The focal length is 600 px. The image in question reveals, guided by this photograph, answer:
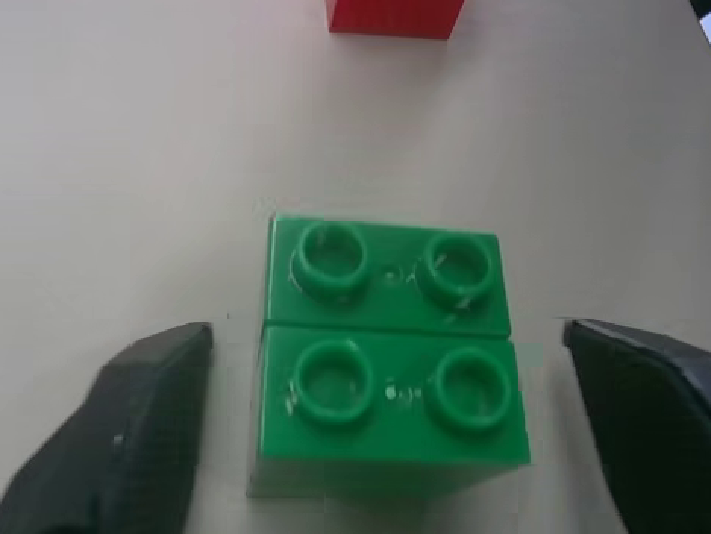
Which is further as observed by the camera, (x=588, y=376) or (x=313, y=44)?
(x=313, y=44)

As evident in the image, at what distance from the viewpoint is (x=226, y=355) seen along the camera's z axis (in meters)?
0.103

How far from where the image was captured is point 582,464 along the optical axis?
0.102 m

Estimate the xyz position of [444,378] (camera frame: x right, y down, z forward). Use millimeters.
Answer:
(12, 15, 80)

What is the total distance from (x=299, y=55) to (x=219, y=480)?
0.102m

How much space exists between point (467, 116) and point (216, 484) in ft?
0.336

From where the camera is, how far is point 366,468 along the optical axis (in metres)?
0.079

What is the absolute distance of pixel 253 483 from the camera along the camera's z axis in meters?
0.086

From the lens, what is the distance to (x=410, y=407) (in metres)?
0.078

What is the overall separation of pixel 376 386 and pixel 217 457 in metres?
0.034

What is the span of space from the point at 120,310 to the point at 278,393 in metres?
0.043

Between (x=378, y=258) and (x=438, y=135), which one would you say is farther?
(x=438, y=135)

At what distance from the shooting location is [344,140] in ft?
0.449

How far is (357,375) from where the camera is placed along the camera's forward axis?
3.09 inches

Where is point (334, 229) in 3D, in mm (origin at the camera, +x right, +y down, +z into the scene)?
(-3, -5, 84)

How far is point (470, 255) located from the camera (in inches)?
3.64

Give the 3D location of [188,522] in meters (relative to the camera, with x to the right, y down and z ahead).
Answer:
(-0.026, 0.039, 0.089)

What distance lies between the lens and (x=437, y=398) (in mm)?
77

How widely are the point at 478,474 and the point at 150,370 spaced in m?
0.047

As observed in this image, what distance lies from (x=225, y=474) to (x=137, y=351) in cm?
2.6
